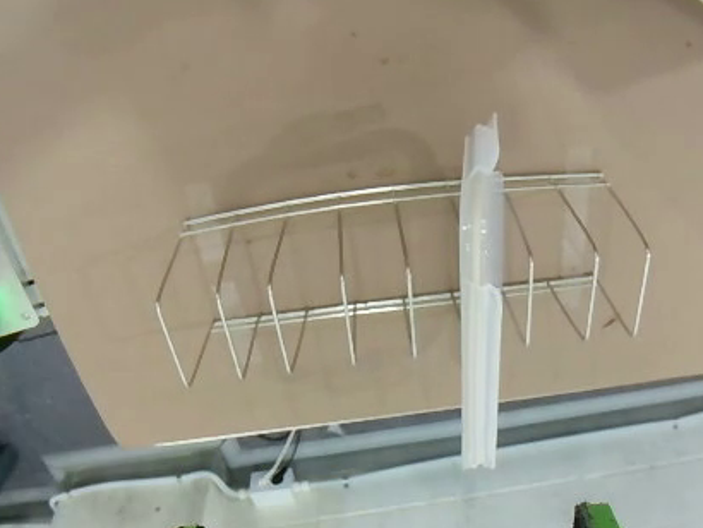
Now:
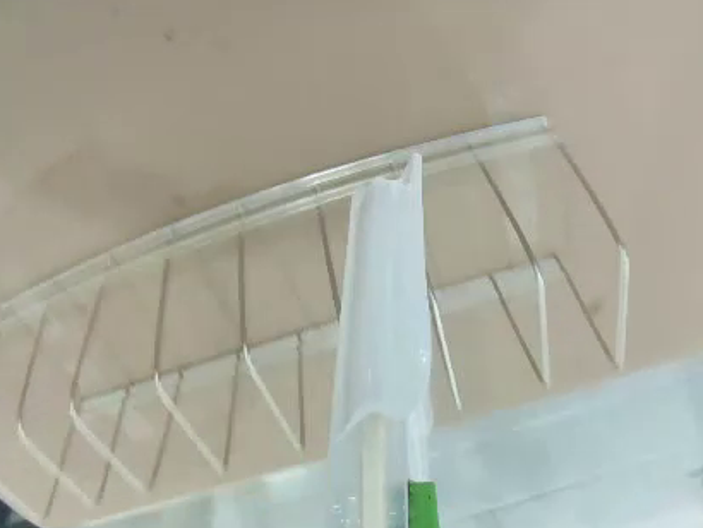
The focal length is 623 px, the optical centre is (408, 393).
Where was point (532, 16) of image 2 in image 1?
[605, 103]
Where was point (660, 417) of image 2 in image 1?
[634, 496]
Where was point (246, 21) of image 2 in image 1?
[432, 67]
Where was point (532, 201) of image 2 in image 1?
[582, 228]
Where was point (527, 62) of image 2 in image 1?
[596, 132]
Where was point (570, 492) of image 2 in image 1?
out of view
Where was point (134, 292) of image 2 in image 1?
[294, 236]
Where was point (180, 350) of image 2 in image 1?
[309, 295]
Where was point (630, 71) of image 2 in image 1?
[659, 149]
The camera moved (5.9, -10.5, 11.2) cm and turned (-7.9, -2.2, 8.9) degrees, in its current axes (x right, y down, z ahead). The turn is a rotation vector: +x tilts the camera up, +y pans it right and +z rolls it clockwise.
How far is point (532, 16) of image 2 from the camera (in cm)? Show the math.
Match in image 1: (605, 103)
Lens distortion: too large to triangulate
Depth by eye ≈ 23.1 cm
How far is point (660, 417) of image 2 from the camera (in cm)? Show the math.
Match in image 1: (634, 496)
Lens distortion: too large to triangulate
Depth by eye ≈ 152.4 cm
